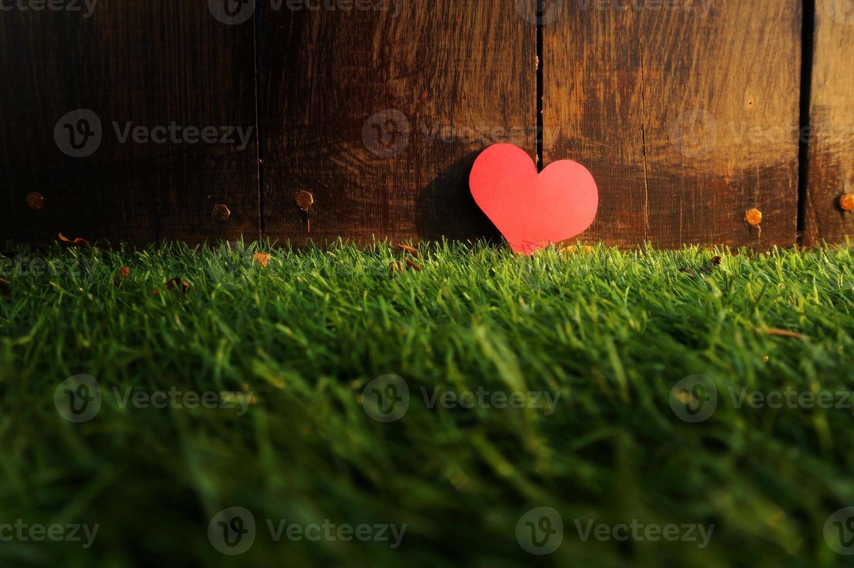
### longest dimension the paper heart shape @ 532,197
10.0 centimetres

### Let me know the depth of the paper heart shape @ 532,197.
49.0 centimetres

